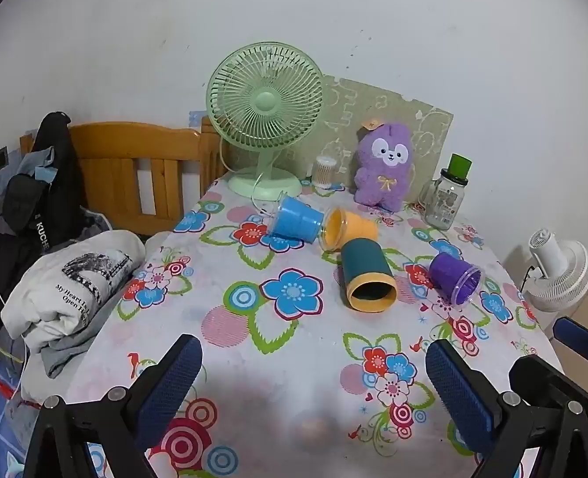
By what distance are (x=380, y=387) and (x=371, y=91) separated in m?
0.639

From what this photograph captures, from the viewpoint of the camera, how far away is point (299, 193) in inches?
24.92

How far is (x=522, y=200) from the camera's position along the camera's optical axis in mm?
667

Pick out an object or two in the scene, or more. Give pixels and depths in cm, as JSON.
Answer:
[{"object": "tabletop", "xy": [310, 392], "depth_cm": 23.8}, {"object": "jar", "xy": [444, 201], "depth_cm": 57.1}]

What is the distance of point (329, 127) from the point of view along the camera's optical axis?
65.0 centimetres

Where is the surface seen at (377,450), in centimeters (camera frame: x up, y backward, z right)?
(-19.6, -18.6, 7.5)

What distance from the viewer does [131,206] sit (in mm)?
777

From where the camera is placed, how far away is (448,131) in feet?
1.998

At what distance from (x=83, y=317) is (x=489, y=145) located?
1.046m

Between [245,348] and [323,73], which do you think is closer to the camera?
[245,348]

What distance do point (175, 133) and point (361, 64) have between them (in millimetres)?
507

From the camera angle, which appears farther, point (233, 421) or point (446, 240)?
point (446, 240)

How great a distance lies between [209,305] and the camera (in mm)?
316

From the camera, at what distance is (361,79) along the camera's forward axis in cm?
57.5

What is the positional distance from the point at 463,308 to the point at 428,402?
0.669 feet

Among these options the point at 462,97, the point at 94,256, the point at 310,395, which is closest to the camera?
the point at 310,395

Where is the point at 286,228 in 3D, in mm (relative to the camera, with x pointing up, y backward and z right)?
(16, -440, -13)

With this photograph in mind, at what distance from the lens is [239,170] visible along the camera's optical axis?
65.8 cm
